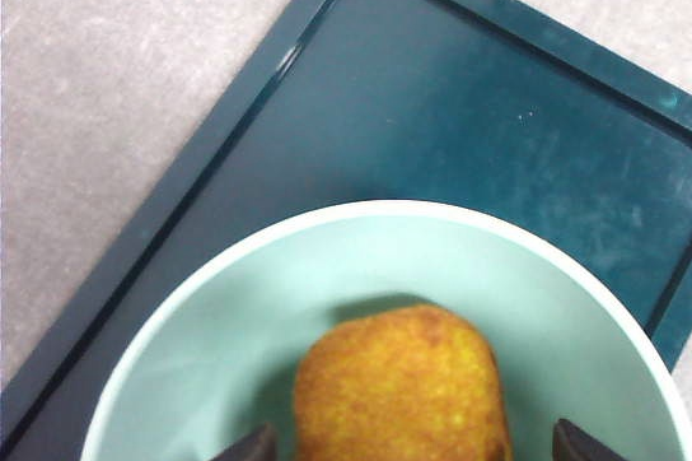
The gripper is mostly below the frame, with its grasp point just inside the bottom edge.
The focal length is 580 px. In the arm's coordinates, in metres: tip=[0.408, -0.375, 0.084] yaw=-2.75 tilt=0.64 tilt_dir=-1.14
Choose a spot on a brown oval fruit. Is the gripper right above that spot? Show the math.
Brown oval fruit: pixel (401, 459)
Spot straight below the gripper: (421, 439)
Gap right in the picture ≈ -0.004 m
Gap up in the picture ≈ -0.004 m
Picture right, in the arm's axes = (cos(yaw), sin(yaw)) = (cos(-2.75), sin(-2.75)) = (-0.924, -0.382)
Picture up, in the arm's axes = (-sin(yaw), cos(yaw)) = (0.382, -0.924)
Move = gap right * picture right + gap up * picture up = -0.004 * (-0.924, -0.382) + (-0.004) * (0.382, -0.924) = (0.002, 0.005) m
New position = tip + move = (0.408, -0.375) + (0.002, 0.005) = (0.410, -0.370) m
Distance to move = sqrt(0.002^2 + 0.005^2) = 0.005 m
Lined up (within 0.02 m)? 0.005 < 0.02, so yes
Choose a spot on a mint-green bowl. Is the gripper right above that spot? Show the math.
Mint-green bowl: pixel (573, 339)
Spot straight below the gripper: (421, 439)
Gap right in the picture ≈ 0.035 m
Gap up in the picture ≈ 0.022 m
Picture right, in the arm's axes = (cos(yaw), sin(yaw)) = (cos(-2.75), sin(-2.75)) = (-0.924, -0.382)
Picture up, in the arm's axes = (-sin(yaw), cos(yaw)) = (0.382, -0.924)
Move = gap right * picture right + gap up * picture up = 0.035 * (-0.924, -0.382) + 0.022 * (0.382, -0.924) = (-0.024, -0.034) m
New position = tip + move = (0.408, -0.375) + (-0.024, -0.034) = (0.384, -0.409) m
Distance to move = sqrt((-0.024)^2 + (-0.034)^2) = 0.042 m
Lined up (within 0.02 m)? 0.042 >= 0.02, so no
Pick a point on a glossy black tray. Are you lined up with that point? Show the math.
Glossy black tray: pixel (509, 121)
Spot straight below the gripper: (421, 439)
Gap right in the picture ≈ 0.030 m
Gap up in the picture ≈ 0.104 m
Picture right, in the arm's axes = (cos(yaw), sin(yaw)) = (cos(-2.75), sin(-2.75)) = (-0.924, -0.382)
Picture up, in the arm's axes = (-sin(yaw), cos(yaw)) = (0.382, -0.924)
Move = gap right * picture right + gap up * picture up = 0.030 * (-0.924, -0.382) + 0.104 * (0.382, -0.924) = (0.012, -0.108) m
New position = tip + move = (0.408, -0.375) + (0.012, -0.108) = (0.420, -0.483) m
Distance to move = sqrt(0.012^2 + (-0.108)^2) = 0.109 m
Lined up (within 0.02 m)? 0.109 >= 0.02, so no
